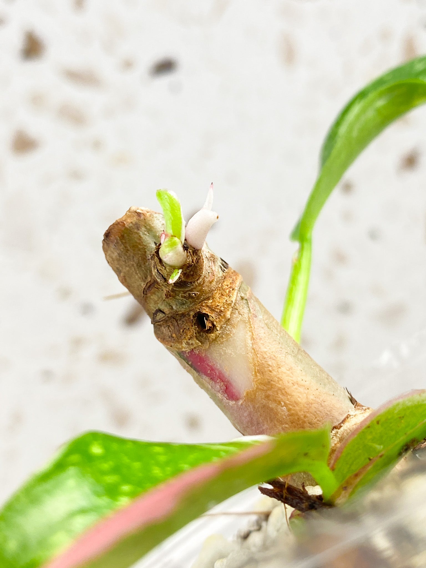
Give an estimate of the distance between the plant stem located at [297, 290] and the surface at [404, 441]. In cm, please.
roughly 6.3 centimetres
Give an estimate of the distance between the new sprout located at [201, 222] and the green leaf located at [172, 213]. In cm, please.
roughly 0.7 centimetres
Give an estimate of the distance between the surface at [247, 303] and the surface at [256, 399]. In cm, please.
roughly 1.9 centimetres
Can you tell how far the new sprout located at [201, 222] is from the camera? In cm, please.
roughly 14.1 centimetres
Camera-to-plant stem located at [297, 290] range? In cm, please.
roughly 20.3 centimetres
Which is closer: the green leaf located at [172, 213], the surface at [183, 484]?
the surface at [183, 484]
